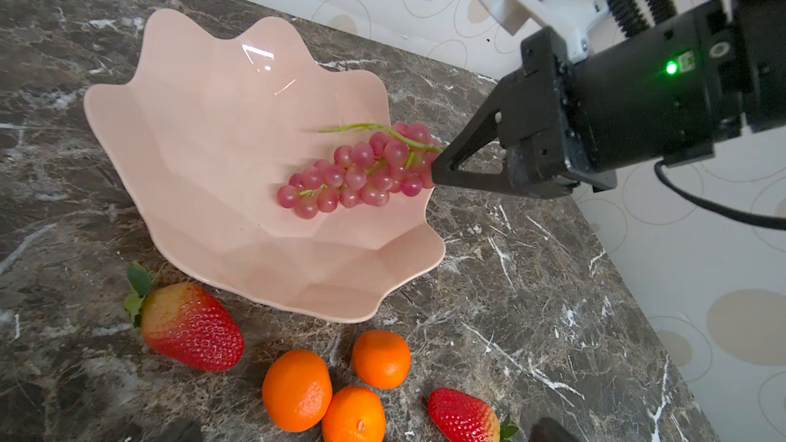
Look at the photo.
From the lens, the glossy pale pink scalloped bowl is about ten inches away.
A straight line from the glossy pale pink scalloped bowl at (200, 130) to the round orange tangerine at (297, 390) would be eight inches long.
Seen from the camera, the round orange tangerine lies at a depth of eight inches.
